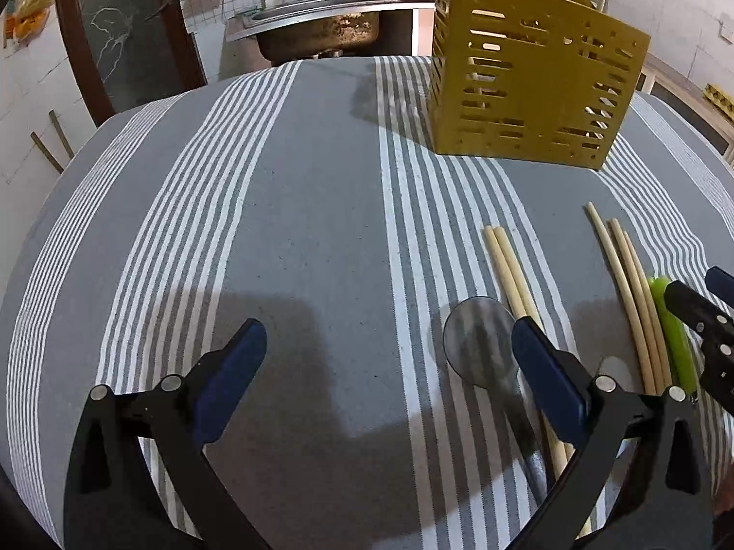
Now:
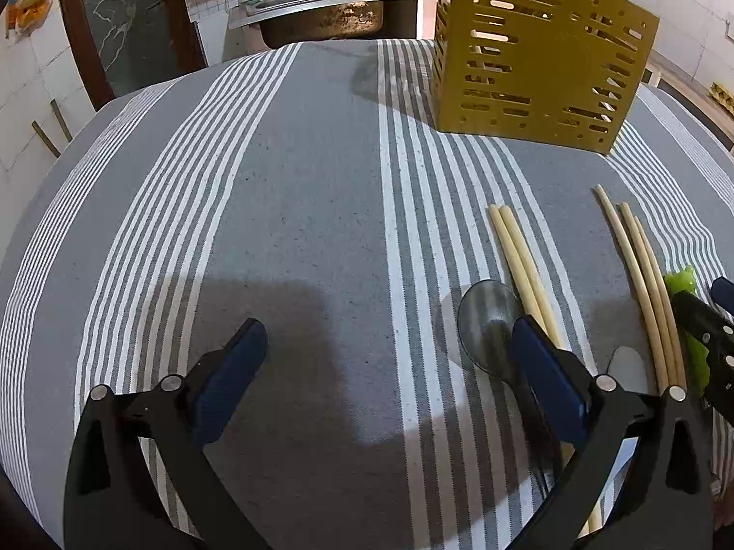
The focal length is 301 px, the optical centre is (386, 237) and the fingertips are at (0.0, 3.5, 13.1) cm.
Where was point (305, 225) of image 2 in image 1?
[312, 248]
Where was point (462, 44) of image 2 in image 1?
[459, 71]
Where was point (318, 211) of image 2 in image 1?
[324, 235]
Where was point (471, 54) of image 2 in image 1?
[468, 81]
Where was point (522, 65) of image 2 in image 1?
[517, 90]
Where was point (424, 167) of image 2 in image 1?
[423, 191]
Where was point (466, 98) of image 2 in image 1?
[463, 122]
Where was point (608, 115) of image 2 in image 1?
[601, 132]
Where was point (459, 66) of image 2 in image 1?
[456, 92]
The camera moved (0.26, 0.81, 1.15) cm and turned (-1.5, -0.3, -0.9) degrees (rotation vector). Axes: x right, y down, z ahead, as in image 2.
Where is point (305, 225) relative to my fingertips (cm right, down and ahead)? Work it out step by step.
Same point in image 1: (312, 248)
Lens distortion: too large to triangulate
Estimated depth ~ 14.4 cm
Right of the camera = (x - centre x) * depth / focal length = (305 - 386) * 14.4 / 301 = -3.9 cm
Down from the camera = (y - centre y) * depth / focal length = (225 - 237) * 14.4 / 301 = -0.6 cm
Offset = (right, down, depth) - fingertips = (-3.9, -0.6, 14.4) - (0.0, 3.5, 13.1) = (-3.9, -4.1, 1.3) cm
Would the fingertips close on that exact spot? no
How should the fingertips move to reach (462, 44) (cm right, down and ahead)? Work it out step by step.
Same point in image 1: (459, 71)
Lens distortion: too large to triangulate
Estimated depth ~ 14.6 cm
Right of the camera ~ 4.4 cm
Down from the camera ~ -11.3 cm
Offset = (right, down, depth) - fingertips = (4.4, -11.3, 14.6) - (0.0, 3.5, 13.1) = (4.4, -14.8, 1.5) cm
Would the fingertips close on that exact spot? no
